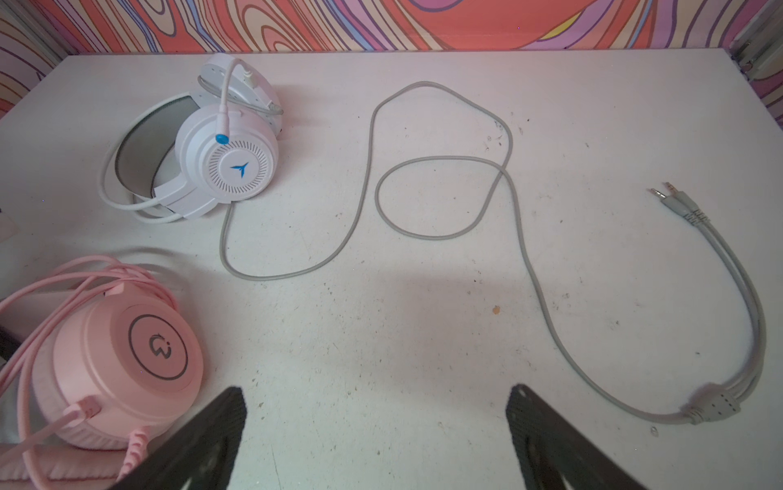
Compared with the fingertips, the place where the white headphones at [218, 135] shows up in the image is higher.
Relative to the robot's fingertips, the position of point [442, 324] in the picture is higher.
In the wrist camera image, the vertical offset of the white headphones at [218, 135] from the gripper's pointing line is 58 millimeters up.
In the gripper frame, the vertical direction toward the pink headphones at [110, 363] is down.
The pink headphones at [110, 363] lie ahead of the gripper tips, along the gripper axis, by 71 millimeters.
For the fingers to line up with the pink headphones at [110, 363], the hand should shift 176 millimeters left.
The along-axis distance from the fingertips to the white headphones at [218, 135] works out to 198 millimeters.
